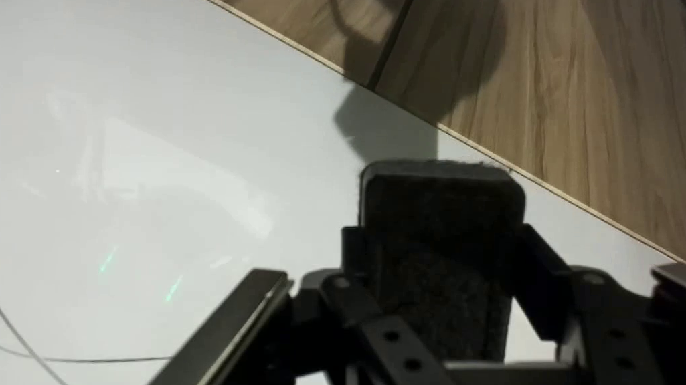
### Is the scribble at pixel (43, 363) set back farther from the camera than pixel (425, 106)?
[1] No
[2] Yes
1

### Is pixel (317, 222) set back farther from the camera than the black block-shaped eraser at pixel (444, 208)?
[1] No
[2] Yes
2

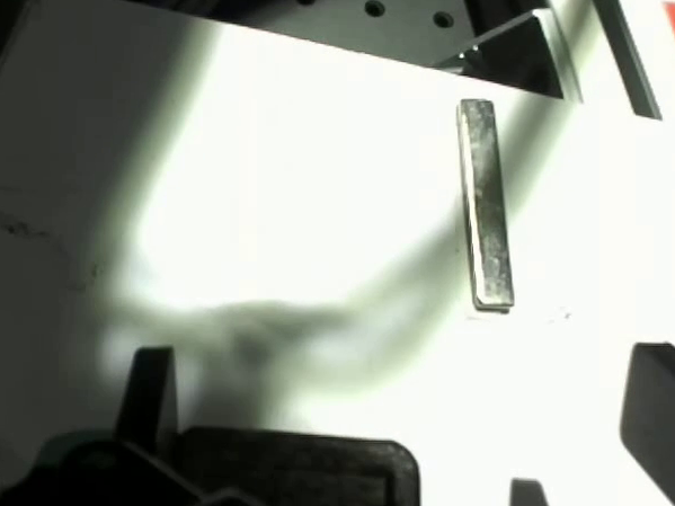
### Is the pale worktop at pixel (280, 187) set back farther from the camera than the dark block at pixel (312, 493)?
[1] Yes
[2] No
1

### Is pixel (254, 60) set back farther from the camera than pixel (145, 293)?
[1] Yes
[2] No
1

